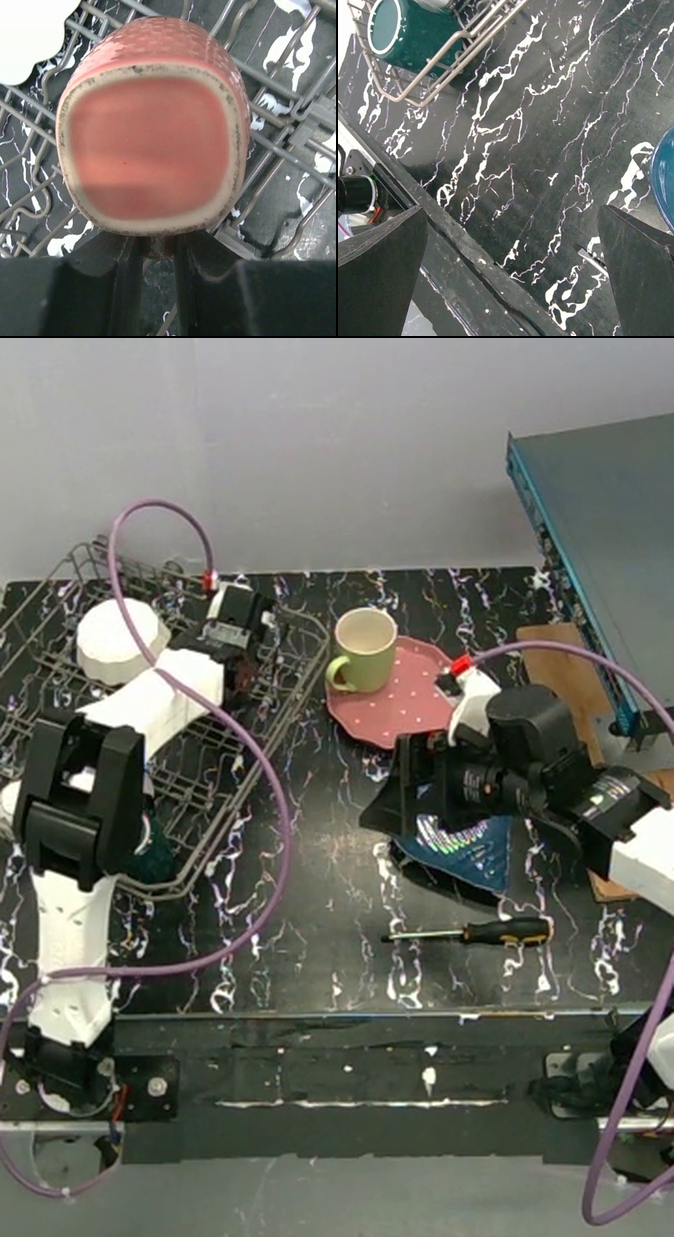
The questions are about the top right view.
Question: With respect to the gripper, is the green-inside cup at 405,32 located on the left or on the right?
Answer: Left

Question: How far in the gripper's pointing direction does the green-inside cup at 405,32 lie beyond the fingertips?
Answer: 25.8cm

